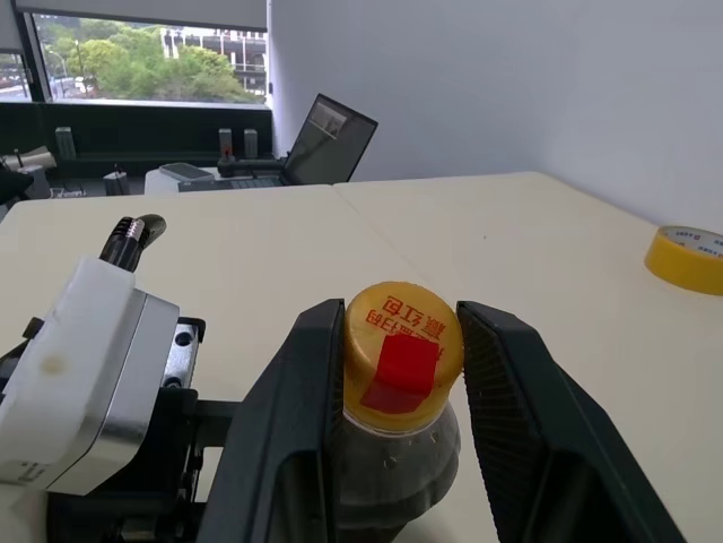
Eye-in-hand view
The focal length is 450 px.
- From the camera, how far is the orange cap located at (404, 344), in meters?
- The depth is 0.087m.
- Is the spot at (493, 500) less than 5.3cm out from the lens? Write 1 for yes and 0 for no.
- 0
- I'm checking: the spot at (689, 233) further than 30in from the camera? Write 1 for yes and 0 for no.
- 0
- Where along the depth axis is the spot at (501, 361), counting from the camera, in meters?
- Somewhere near 0.074m.
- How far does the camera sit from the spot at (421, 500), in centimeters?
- Somewhere near 12.2cm.
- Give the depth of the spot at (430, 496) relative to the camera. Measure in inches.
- Maybe 4.9in.
